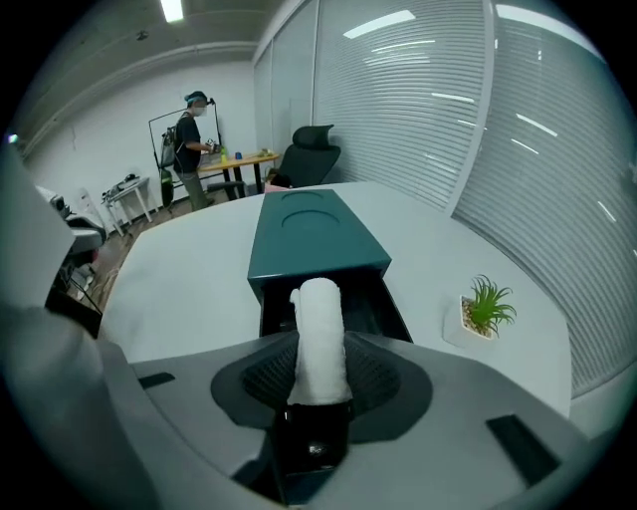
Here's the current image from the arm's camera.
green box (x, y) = column 317, row 230
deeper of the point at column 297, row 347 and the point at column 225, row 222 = point at column 225, row 222
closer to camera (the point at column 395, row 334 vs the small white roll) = small white roll
